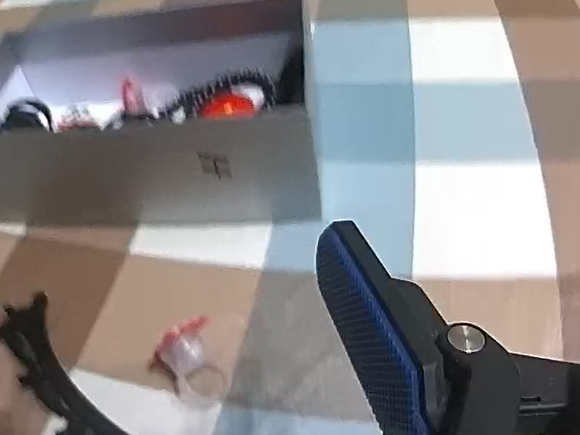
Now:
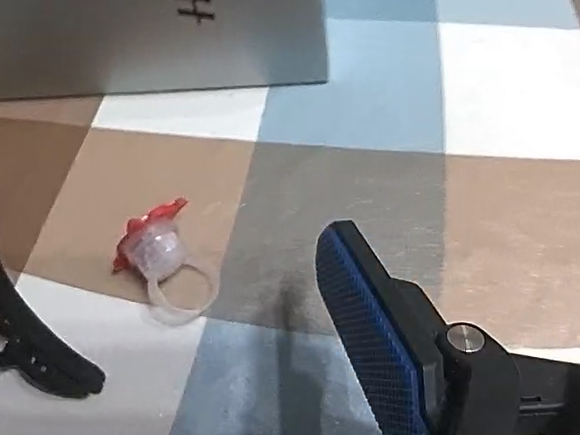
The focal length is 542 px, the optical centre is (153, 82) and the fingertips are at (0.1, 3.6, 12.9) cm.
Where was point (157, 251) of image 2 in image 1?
[185, 354]
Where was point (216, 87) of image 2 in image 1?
[230, 220]
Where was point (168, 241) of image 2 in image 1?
[193, 346]
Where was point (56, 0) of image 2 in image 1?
[100, 153]
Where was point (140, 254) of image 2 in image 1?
[172, 355]
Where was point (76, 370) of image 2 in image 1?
out of view
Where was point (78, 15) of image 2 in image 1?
[117, 164]
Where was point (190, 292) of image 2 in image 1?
[210, 384]
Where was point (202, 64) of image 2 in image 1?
[218, 202]
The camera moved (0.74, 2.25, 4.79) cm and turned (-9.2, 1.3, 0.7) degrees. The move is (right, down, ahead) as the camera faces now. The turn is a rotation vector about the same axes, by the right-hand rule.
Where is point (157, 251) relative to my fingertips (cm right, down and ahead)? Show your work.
In image 1: (185, 354)
Lens distortion: too large to triangulate
Estimated depth: about 14.5 cm
Right of the camera: about 0.1 cm
Down from the camera: about 4.7 cm
From the fingertips = (right, down, depth) - fingertips = (0.1, 4.7, 14.5) - (0.1, 3.6, 12.9) = (0.0, 1.1, 1.6) cm
Would closing now pinch that exact spot? maybe
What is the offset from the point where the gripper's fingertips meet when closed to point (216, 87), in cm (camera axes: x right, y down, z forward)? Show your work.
In image 1: (230, 220)
Lens distortion: too large to triangulate
Estimated depth: about 19.9 cm
Right of the camera = (x - centre x) * depth / focal length = (216 - 153) * 19.9 / 542 = 2.3 cm
Down from the camera = (y - centre y) * depth / focal length = (87 - 82) * 19.9 / 542 = 0.2 cm
From the fingertips = (right, down, depth) - fingertips = (2.3, 0.2, 19.9) - (0.1, 3.6, 12.9) = (2.2, -3.4, 7.0) cm
Would closing now pinch that exact spot? no
